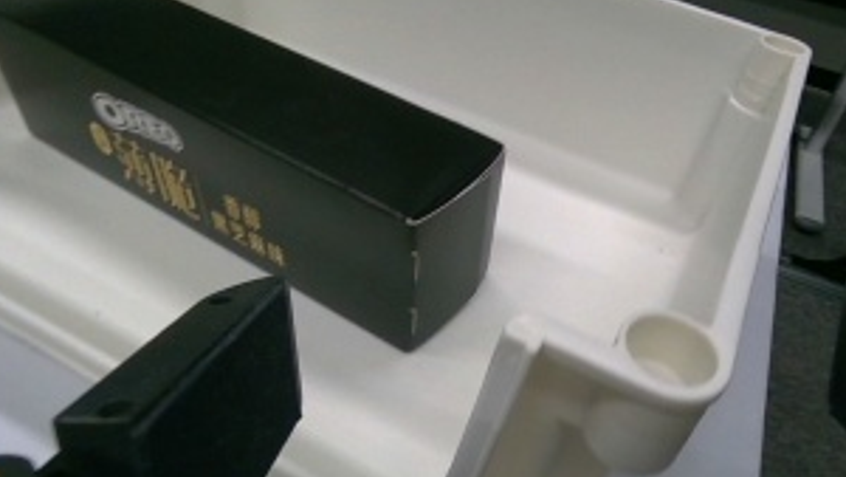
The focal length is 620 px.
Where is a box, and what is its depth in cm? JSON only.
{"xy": [328, 179], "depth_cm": 16.1}
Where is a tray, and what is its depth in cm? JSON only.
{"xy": [630, 91], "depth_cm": 26.1}
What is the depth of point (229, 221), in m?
0.197
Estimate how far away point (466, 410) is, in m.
0.180
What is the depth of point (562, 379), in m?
0.106
